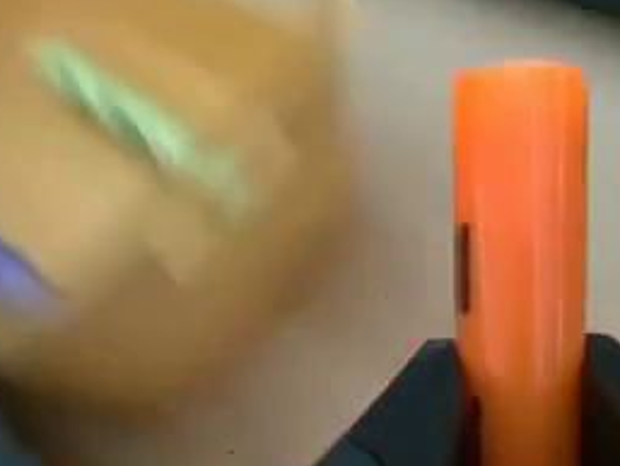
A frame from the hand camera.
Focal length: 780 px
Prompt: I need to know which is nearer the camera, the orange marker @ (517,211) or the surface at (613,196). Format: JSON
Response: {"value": "orange marker @ (517,211)"}

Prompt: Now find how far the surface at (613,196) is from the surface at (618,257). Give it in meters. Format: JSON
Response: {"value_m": 0.024}

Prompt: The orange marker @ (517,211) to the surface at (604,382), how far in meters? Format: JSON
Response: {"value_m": 0.021}

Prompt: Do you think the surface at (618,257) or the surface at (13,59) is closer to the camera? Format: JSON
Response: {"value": "surface at (618,257)"}

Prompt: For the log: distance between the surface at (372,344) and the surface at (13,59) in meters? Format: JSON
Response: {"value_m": 0.211}

